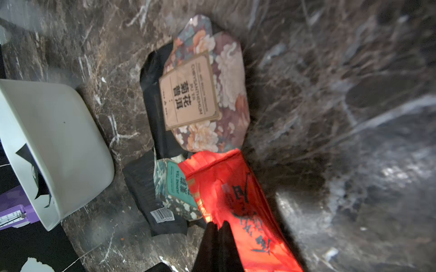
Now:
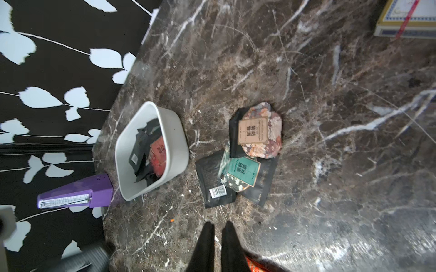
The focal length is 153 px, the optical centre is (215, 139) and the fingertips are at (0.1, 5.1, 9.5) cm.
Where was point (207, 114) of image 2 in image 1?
[116, 85]
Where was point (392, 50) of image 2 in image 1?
out of view
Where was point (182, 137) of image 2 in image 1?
[92, 131]
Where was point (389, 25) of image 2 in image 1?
out of view
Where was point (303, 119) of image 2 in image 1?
[303, 78]
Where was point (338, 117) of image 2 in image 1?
[411, 60]
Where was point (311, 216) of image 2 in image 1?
out of view
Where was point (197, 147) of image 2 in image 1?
[119, 145]
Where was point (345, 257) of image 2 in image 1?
out of view
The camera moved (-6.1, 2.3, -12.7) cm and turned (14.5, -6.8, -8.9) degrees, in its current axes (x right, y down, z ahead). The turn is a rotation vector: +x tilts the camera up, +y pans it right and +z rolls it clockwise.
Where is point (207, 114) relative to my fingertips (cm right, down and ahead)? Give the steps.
Same point in image 1: (116, 85)
Lens distortion: small
Without the rotation = (116, 85) rotated by (-14.5, 6.8, 8.9) degrees = (150, 116)
Shift in x = 150 - 207 = -57 px
Pixels from centre = 150 - 215 = -65 px
Depth = (focal length * move right - pixels from centre * move ahead) / shift = (153 * (-6.1) - (-65) * (-12.7)) / (-57) = (-933.3 - 825.5) / (-57) = -1758.8 / (-57) = 30.9 cm
Right of the camera: about -1.6 cm
Down from the camera: about -4.7 cm
From the fingertips = (right, down, depth) - fingertips = (-1.6, -4.7, 30.9) - (0.1, 5.1, 9.5) = (-1.7, -9.8, 21.4) cm
Would closing now pinch that exact spot? no
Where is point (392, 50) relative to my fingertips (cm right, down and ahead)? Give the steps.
Same point in image 1: out of view, so can't triangulate
Depth by eye: about 15.2 cm
Right of the camera: about 17.7 cm
Down from the camera: about -8.3 cm
From the fingertips = (right, down, depth) - fingertips = (17.7, -8.3, 15.2) - (0.1, 5.1, 9.5) = (17.6, -13.4, 5.7) cm
Would closing now pinch that exact spot? no
